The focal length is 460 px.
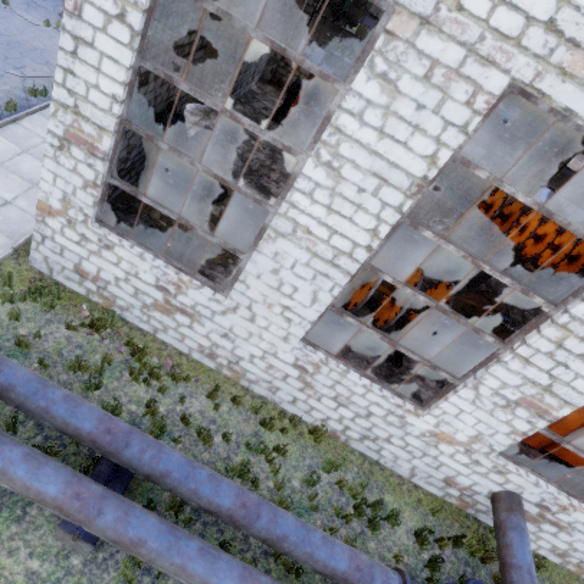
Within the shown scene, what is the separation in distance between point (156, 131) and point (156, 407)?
747 centimetres

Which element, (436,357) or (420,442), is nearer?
(420,442)

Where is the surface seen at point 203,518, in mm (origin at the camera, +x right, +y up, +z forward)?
(-1513, -3856, 7374)

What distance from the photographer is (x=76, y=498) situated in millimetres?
5427

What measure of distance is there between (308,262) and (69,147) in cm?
446

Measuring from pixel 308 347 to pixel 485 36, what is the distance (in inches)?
213

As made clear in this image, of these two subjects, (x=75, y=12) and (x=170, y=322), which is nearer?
(x=75, y=12)

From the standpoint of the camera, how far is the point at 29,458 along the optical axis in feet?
17.9

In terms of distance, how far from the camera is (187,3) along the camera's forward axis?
9831mm

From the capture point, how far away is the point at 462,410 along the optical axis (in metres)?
8.99

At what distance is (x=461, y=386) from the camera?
8798 millimetres

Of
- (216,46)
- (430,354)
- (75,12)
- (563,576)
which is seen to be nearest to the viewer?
(75,12)

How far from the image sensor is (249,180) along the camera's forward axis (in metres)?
16.1

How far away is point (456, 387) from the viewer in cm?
889

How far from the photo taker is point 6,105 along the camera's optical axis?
40.5ft

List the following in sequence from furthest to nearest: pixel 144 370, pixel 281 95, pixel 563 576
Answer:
pixel 281 95
pixel 563 576
pixel 144 370

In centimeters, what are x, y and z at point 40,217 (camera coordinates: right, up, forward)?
(-487, 142, 846)

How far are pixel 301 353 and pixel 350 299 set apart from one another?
4258mm

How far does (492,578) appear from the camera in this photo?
31.7 feet

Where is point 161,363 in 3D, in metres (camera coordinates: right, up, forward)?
(-2.73, -1.49, 9.17)

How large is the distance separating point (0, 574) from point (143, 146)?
9.66m

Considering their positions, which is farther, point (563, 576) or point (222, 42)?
point (222, 42)

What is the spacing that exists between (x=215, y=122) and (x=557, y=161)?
1567 centimetres
